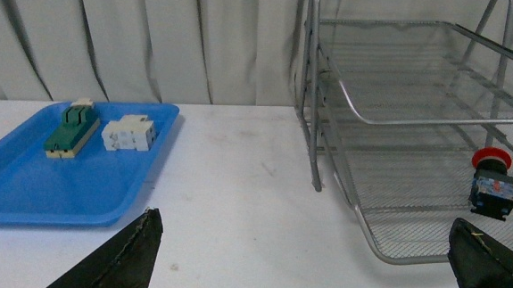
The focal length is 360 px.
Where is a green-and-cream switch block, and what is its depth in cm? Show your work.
Pixel: (70, 129)
Endpoints: (60, 122), (86, 142)
Apparent span = sqrt((86 - 60)^2 + (142 - 122)^2) = 33 px
Actual span ≈ 5.5 cm
Depth = focal length * actual span / apparent span = 360 * 5.5 / 33 = 60.0 cm
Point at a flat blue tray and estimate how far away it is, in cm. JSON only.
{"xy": [35, 187], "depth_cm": 51.4}
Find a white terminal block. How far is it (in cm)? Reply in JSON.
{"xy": [128, 133], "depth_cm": 56.7}
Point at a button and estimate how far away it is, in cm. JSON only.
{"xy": [494, 182], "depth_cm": 32.9}
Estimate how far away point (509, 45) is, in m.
0.538
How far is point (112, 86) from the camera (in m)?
0.701
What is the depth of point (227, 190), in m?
0.519
